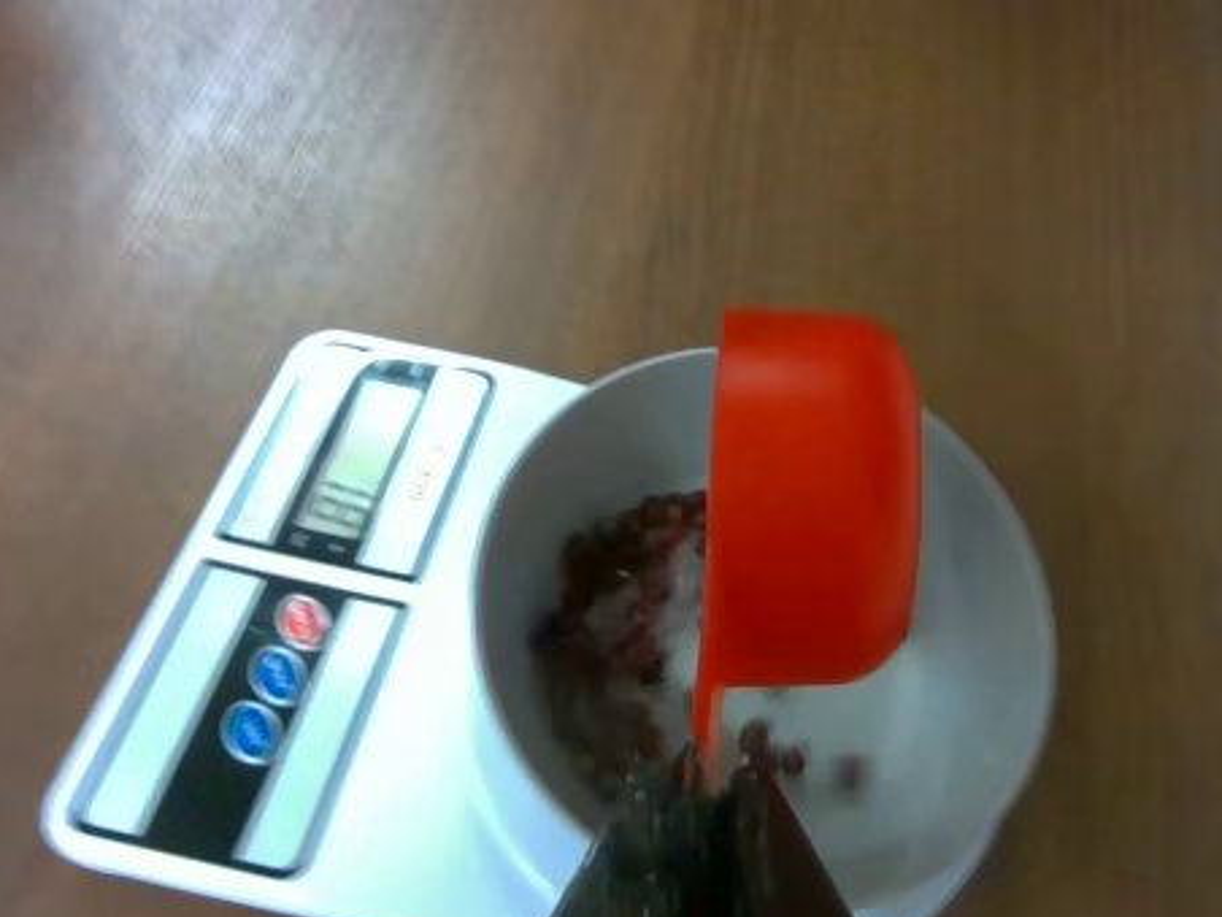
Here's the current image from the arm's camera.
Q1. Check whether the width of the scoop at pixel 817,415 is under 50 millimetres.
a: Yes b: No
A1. a: Yes

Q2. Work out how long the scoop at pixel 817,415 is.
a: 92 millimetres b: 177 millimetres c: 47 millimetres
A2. c: 47 millimetres

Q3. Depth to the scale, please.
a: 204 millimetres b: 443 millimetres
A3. a: 204 millimetres

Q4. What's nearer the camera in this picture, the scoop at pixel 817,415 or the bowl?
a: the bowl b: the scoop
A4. b: the scoop

